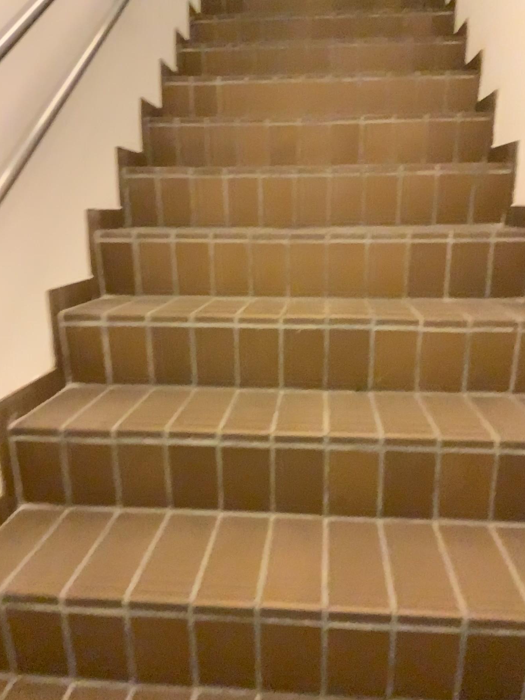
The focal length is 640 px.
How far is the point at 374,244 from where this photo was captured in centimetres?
169

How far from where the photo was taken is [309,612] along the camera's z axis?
101 cm

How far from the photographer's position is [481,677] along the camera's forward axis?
1.02 metres

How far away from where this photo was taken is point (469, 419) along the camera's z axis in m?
1.29

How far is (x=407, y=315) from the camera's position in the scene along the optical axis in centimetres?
149

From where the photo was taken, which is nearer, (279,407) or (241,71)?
(279,407)

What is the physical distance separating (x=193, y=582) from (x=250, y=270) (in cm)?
92

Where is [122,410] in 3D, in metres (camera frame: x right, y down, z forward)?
(-0.30, 0.13, 1.38)

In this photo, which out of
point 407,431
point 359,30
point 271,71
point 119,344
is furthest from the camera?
point 359,30

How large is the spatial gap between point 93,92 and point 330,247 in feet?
2.47

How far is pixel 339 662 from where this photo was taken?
105 cm

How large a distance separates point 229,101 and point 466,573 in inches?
75.1

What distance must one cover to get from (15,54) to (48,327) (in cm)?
58

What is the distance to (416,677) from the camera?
104 centimetres

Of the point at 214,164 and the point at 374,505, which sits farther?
the point at 214,164

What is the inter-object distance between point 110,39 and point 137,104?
0.28m

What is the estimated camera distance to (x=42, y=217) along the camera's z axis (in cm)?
141

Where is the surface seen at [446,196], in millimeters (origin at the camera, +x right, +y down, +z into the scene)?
(555, -463, 1915)

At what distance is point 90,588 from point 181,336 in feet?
2.10

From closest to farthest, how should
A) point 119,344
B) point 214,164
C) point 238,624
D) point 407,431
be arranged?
1. point 238,624
2. point 407,431
3. point 119,344
4. point 214,164

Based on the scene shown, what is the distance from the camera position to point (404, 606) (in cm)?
102

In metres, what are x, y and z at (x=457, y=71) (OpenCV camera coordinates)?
(0.74, -1.05, 2.38)
